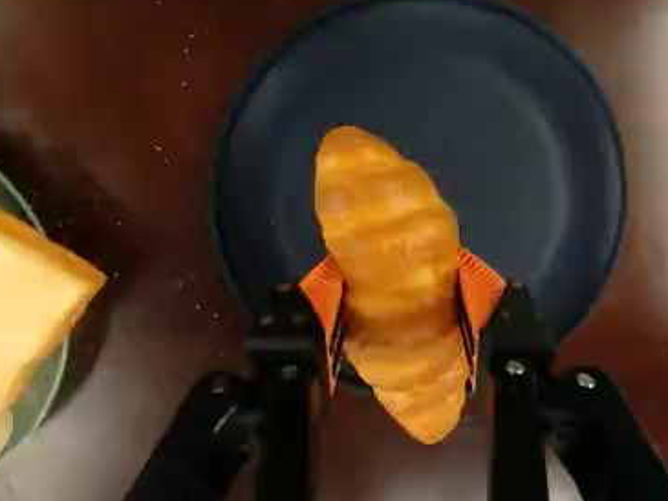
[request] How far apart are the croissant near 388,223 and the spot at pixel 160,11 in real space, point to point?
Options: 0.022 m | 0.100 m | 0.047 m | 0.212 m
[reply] 0.212 m
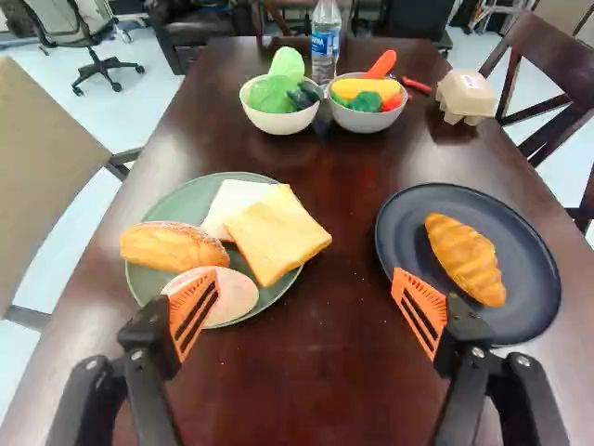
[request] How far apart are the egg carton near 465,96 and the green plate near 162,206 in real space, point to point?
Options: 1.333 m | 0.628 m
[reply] 0.628 m
